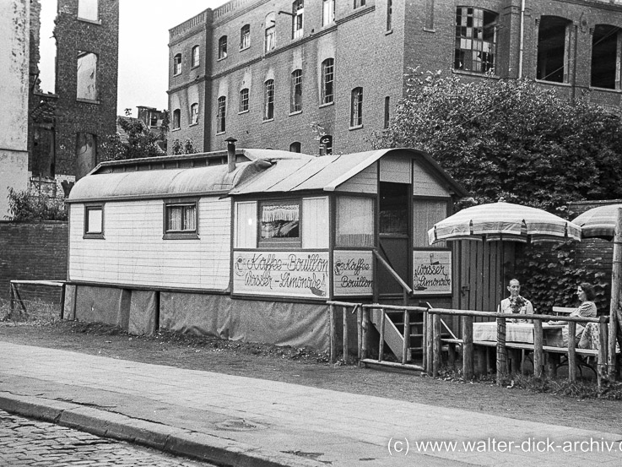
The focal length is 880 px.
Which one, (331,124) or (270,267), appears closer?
(270,267)

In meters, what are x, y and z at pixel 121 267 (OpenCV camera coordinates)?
(-4.22, 0.75, 19.62)

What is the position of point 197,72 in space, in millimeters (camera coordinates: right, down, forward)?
(-6654, -9416, 51299)

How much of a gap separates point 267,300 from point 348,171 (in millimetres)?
2881

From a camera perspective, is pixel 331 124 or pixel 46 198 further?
pixel 331 124

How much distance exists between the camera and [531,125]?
23.5 meters

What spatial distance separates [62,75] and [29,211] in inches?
444

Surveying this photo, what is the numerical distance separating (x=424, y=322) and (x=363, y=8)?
23670 mm

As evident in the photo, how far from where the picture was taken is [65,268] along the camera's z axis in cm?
2546

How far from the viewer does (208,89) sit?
4995 cm

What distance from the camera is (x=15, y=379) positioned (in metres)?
11.7

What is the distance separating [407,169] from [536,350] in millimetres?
5289

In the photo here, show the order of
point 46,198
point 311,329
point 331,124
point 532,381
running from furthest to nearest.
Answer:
point 331,124, point 46,198, point 311,329, point 532,381

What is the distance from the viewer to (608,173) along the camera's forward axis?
79.9 ft

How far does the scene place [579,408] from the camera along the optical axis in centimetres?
1037

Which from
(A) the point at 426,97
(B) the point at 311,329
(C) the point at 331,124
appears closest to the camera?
(B) the point at 311,329

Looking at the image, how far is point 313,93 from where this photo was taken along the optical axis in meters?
39.5

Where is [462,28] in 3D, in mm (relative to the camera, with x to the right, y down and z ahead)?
(5757, -7816, 33397)

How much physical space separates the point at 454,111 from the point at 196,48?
3078 cm

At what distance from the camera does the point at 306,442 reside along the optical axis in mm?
7833

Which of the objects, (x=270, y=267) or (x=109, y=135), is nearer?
(x=270, y=267)

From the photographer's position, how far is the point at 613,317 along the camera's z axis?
11261 mm

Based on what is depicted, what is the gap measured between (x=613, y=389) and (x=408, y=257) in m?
5.88
